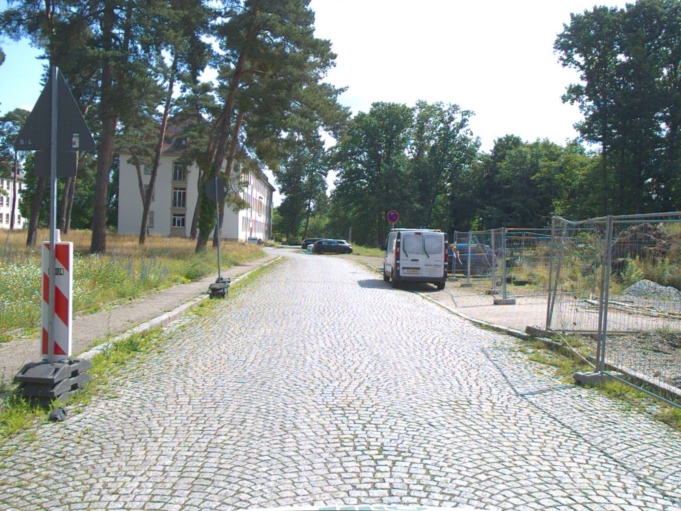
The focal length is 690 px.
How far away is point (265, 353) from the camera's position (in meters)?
9.20

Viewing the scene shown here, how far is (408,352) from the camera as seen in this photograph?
31.6 feet

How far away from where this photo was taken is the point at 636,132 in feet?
235

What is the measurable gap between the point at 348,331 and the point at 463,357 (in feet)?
8.53

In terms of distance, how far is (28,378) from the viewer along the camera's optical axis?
628cm

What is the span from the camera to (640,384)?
7.65 m

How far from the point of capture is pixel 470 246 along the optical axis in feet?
84.1

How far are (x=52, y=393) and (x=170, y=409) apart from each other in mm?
1122

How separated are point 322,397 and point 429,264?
17112mm

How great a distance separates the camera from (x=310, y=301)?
54.1 ft

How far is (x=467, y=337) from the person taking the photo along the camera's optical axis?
11720 millimetres

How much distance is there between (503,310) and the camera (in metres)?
16.4

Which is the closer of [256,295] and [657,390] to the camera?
[657,390]

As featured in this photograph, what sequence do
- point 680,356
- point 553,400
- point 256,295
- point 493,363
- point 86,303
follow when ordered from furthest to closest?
point 256,295
point 86,303
point 680,356
point 493,363
point 553,400

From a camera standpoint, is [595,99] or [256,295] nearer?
[256,295]

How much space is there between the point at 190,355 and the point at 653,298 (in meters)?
16.1

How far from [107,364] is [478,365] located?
467cm

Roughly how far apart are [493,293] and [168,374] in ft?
51.7

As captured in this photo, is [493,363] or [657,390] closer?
[657,390]

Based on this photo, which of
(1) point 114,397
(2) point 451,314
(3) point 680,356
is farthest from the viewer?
(2) point 451,314

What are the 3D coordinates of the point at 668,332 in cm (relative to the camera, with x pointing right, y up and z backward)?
(536, -121, -1129)

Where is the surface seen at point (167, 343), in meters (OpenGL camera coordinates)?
(-2.52, -1.22, -10.01)

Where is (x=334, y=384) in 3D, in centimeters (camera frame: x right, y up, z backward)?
(-7, -132, -741)
